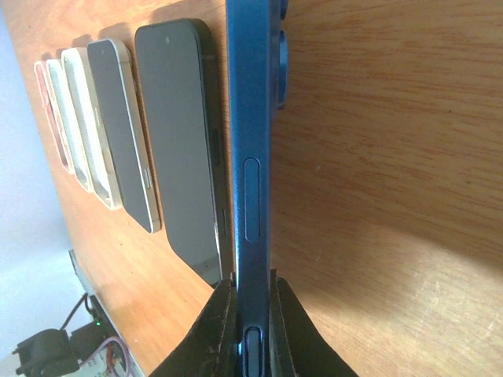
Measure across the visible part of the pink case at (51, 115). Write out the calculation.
Actual size ≈ 15.8 cm
Edges: (37, 61), (67, 171)
Apparent size = √((67 - 37)² + (171 - 61)²) = 114 px
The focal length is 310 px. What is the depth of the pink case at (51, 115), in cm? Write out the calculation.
Distance from the camera = focal length × actual size / apparent size = 310 × 15.8 / 114 = 43.0 cm
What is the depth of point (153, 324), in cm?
36.5
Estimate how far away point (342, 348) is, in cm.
12.5
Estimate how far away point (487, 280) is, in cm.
7.7
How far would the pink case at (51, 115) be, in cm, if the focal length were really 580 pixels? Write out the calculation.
Distance from the camera = focal length × actual size / apparent size = 580 × 15.8 / 114 = 80.4 cm
